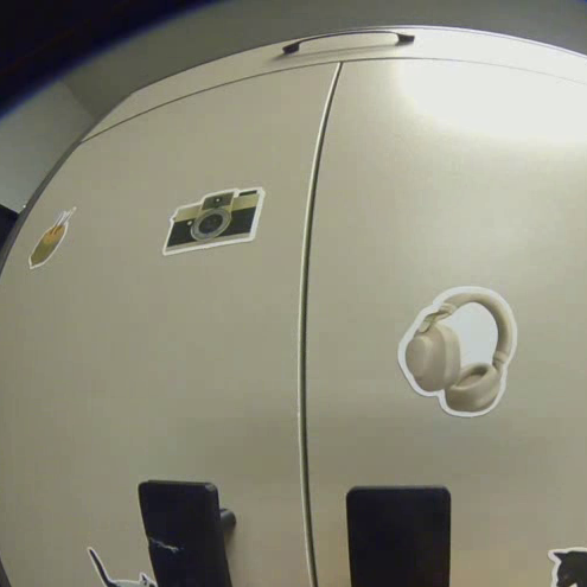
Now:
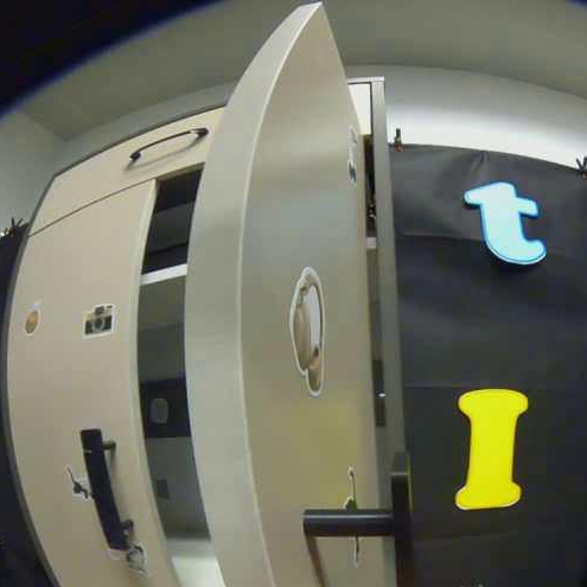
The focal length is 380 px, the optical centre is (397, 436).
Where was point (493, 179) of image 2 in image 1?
out of view
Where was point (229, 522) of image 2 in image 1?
moved
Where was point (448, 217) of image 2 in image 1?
hidden
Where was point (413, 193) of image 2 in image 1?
hidden
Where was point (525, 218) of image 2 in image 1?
out of view
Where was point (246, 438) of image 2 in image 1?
moved
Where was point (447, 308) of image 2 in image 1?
hidden
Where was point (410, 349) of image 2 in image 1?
hidden
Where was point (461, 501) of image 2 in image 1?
hidden
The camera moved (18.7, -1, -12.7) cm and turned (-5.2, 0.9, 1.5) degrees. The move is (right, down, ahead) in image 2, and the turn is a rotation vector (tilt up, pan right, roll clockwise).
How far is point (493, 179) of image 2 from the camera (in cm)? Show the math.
Same point in image 1: out of view, so can't triangulate
Depth by eye ≈ 75.8 cm
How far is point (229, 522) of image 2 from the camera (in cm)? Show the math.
Same point in image 1: it moved, so can't triangulate
Depth by eye ≈ 9.8 cm
